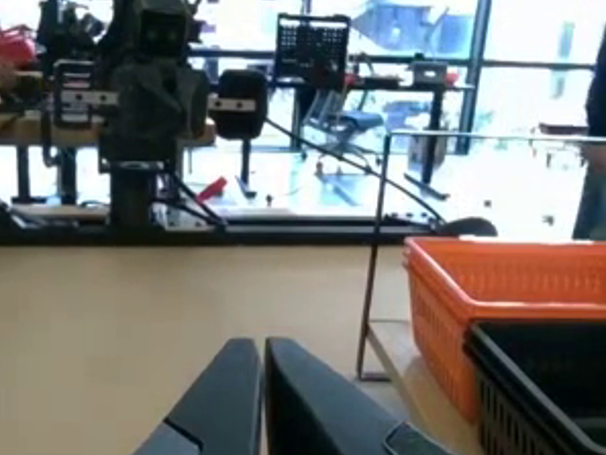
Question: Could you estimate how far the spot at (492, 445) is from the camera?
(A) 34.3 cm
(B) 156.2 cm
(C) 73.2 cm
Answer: (A)

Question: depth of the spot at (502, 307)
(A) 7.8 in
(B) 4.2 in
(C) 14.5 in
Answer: (C)

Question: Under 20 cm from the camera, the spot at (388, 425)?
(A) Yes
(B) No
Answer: (A)

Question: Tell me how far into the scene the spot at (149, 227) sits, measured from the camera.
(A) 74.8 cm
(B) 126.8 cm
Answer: (A)

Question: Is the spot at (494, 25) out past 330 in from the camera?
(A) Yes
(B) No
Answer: (B)

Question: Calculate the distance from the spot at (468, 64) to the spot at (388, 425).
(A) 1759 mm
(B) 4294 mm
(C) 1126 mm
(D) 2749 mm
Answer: (B)

